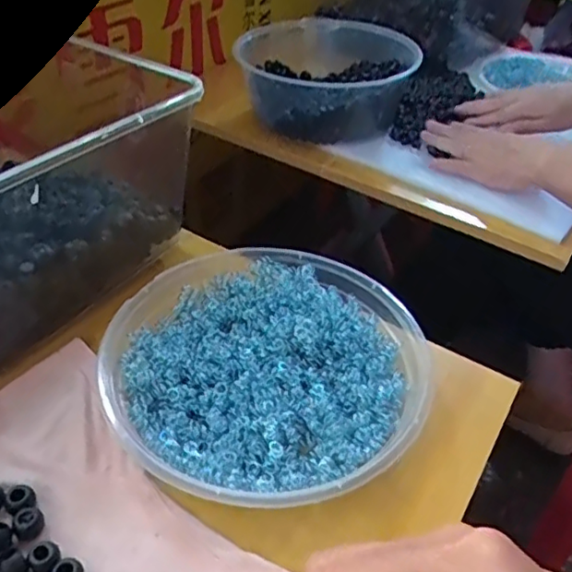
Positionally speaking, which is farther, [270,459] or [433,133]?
[433,133]

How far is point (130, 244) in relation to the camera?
440 mm

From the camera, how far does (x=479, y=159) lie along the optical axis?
0.67m

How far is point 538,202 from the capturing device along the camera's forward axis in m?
0.64

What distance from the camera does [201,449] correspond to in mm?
334

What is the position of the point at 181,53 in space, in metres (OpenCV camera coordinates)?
(-0.149, -0.331, 0.832)

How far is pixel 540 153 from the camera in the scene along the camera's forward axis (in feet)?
2.10

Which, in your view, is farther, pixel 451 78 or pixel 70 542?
pixel 451 78

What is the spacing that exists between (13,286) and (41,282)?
0.02 meters

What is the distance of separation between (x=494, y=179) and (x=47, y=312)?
0.50 m

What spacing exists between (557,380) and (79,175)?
79.4 centimetres

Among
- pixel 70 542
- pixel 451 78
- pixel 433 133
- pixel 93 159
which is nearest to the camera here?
pixel 70 542

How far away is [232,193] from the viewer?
1.37 meters

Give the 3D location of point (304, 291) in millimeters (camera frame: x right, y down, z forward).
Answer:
(14, 4, 423)

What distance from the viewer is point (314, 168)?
2.330 feet

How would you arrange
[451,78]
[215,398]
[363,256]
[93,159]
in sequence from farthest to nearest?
[363,256]
[451,78]
[93,159]
[215,398]

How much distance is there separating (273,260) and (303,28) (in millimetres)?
559

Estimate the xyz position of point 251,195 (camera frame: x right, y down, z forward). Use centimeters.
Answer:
(-8.0, -20.9, 134.8)

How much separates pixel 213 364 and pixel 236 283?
0.08 meters

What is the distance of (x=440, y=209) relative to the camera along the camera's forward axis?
660 mm

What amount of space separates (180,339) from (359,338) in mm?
122

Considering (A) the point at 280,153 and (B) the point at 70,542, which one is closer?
(B) the point at 70,542

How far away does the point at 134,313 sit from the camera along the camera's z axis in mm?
395
